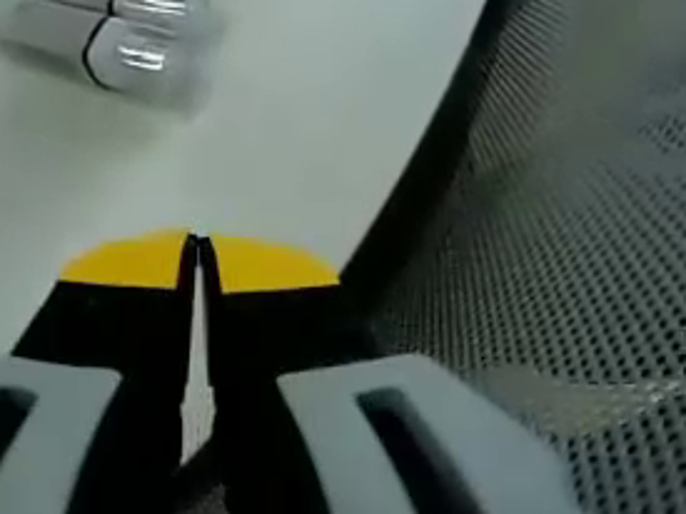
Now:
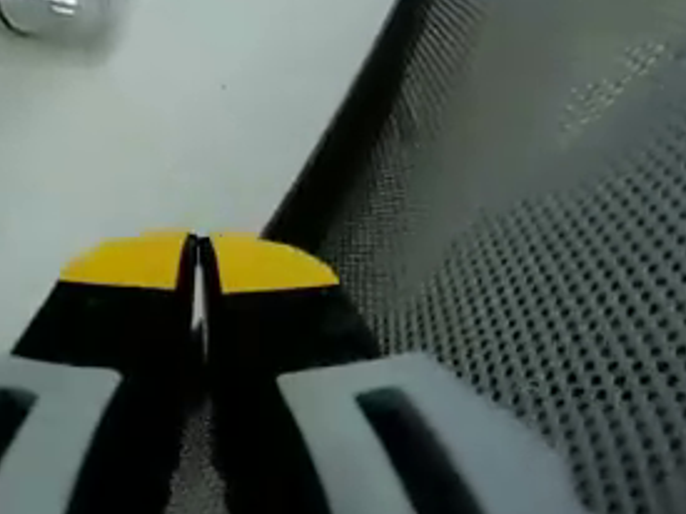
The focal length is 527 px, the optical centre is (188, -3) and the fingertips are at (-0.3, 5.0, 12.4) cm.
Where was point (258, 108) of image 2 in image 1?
[336, 160]
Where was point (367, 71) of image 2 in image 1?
[438, 121]
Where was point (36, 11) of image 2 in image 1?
[124, 68]
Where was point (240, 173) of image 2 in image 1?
[317, 220]
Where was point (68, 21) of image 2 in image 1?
[155, 77]
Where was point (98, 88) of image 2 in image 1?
[185, 142]
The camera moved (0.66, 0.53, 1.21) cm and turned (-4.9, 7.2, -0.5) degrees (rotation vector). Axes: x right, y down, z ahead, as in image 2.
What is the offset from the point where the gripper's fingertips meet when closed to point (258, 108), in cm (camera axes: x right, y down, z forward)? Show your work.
In image 1: (336, 160)
Lens distortion: too large to triangulate
Depth ≈ 20.0 cm
Right of the camera = (x - centre x) · depth / focal length = (258 - 188) · 20.0 / 527 = 2.7 cm
Down from the camera = (y - centre y) · depth / focal length = (108 - (-3)) · 20.0 / 527 = 4.2 cm
Offset = (right, down, depth) - fingertips = (2.7, 4.2, 20.0) - (-0.3, 5.0, 12.4) = (3.0, -0.8, 7.6) cm
Between the fingers? no
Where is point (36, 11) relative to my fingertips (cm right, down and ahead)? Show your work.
In image 1: (124, 68)
Lens distortion: too large to triangulate
Depth ≈ 21.8 cm
Right of the camera ≈ -6.5 cm
Down from the camera ≈ 0.6 cm
Offset = (right, down, depth) - fingertips = (-6.5, 0.6, 21.8) - (-0.3, 5.0, 12.4) = (-6.2, -4.4, 9.4) cm
Between the fingers? no
